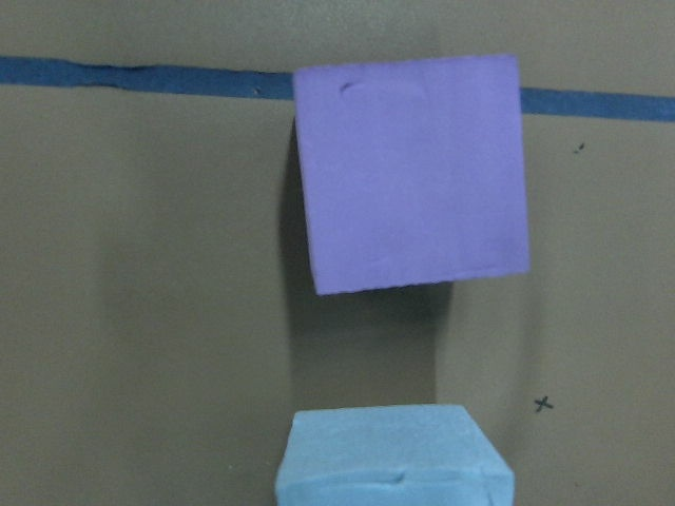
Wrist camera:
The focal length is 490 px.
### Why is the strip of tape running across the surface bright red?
The strip of tape isn't red; it is blue.

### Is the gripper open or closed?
I can't tell, because no gripper fingers can be clearly made out in the photo.

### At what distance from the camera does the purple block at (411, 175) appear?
12.8 centimetres

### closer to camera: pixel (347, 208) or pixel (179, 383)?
pixel (347, 208)

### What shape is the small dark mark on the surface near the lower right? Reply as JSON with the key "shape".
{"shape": "x"}

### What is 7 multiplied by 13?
It is 91.

